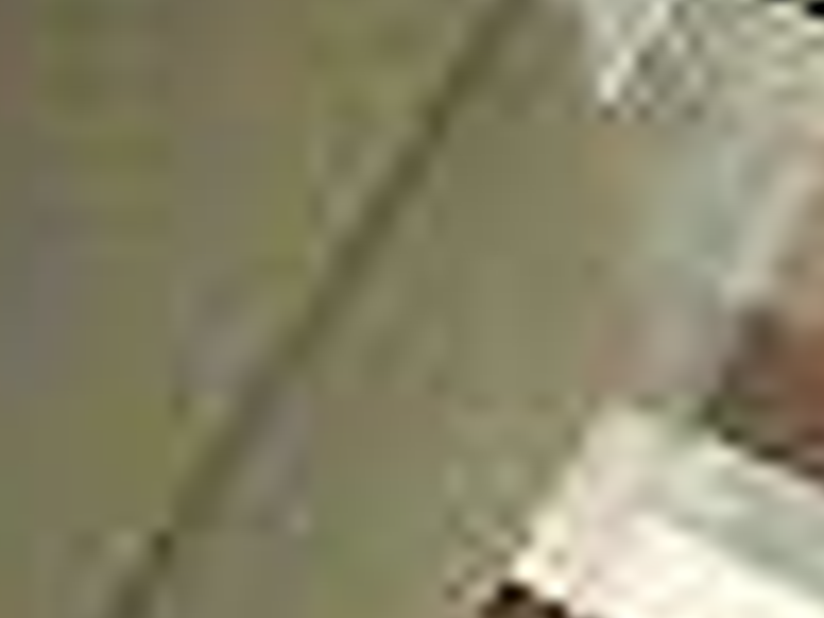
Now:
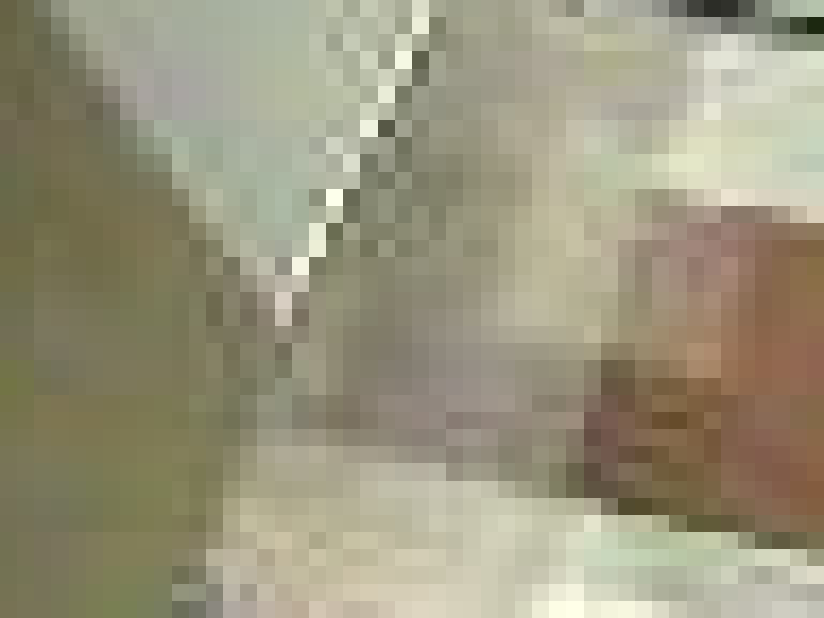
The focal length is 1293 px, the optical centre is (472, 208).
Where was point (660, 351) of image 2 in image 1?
[807, 300]
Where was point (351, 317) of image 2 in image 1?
hidden
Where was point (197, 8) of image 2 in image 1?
out of view
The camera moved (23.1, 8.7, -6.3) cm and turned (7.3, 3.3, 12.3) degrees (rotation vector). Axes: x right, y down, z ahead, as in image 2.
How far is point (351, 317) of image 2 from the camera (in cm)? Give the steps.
In image 1: hidden, so can't triangulate
Depth by eye ≈ 239.0 cm
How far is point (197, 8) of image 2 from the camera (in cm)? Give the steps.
In image 1: out of view, so can't triangulate
Depth by eye ≈ 264.5 cm
